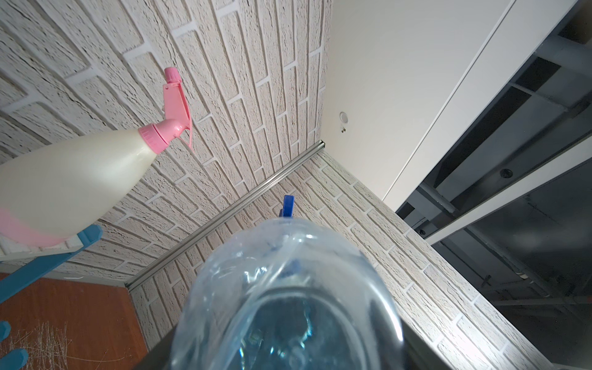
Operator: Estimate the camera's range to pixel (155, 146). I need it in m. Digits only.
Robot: 0.236
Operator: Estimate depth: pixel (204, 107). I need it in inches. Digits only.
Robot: 20.3
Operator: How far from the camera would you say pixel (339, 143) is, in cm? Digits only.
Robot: 98.6
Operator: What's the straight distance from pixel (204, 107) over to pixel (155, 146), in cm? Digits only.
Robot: 32.4
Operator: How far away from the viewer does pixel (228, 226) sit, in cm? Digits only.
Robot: 84.8
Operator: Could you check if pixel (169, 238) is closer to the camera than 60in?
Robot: yes
